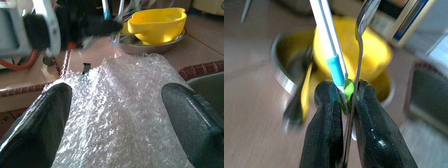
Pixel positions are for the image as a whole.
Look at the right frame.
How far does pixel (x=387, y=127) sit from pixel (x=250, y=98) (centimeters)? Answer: around 13.9 cm
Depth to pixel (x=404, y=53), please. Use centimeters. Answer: around 39.2 cm
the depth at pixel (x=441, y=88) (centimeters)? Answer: around 40.9 cm
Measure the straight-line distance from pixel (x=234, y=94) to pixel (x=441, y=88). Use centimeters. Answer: around 48.7 cm
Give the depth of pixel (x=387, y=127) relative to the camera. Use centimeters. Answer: around 6.1 cm
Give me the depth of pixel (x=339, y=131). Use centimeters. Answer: around 6.2 cm
